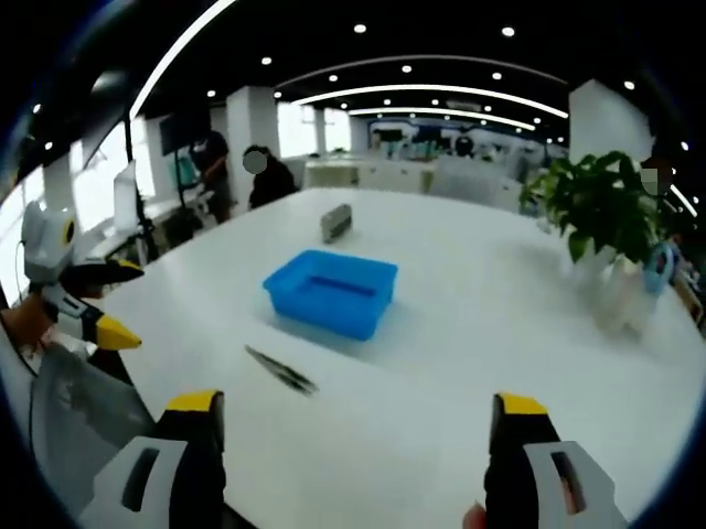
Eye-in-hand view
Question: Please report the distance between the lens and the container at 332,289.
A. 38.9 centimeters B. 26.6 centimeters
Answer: A. 38.9 centimeters

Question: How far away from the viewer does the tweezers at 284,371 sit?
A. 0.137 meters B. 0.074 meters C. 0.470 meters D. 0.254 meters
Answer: D. 0.254 meters

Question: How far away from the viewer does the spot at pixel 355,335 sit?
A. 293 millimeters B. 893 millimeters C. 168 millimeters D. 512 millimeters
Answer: A. 293 millimeters

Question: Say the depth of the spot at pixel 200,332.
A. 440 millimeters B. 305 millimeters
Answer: B. 305 millimeters

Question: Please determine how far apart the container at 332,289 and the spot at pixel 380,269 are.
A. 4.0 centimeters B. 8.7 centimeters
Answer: B. 8.7 centimeters

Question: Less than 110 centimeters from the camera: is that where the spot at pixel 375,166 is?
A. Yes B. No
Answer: B. No

